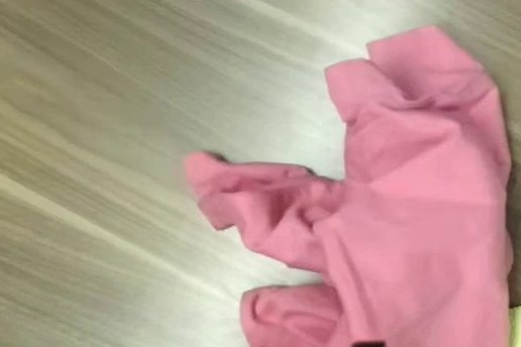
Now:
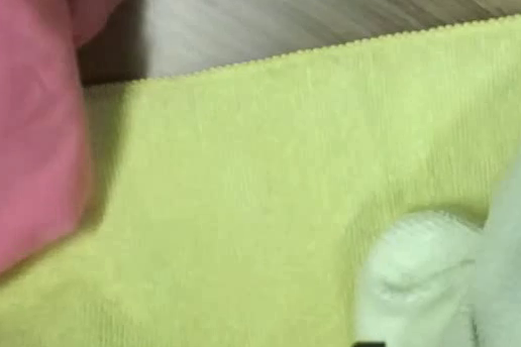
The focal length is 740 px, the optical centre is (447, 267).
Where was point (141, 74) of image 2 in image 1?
out of view
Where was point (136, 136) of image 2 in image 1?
out of view
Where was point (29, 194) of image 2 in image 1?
out of view
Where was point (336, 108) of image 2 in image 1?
out of view
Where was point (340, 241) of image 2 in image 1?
out of view
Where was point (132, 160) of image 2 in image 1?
out of view
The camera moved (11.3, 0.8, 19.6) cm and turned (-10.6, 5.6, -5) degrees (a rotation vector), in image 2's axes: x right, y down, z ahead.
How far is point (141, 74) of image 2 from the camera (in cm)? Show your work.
Same point in image 1: out of view, so can't triangulate
Depth by eye ≈ 26.7 cm
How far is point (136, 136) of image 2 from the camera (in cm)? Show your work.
Same point in image 1: out of view, so can't triangulate
Depth by eye ≈ 26.5 cm
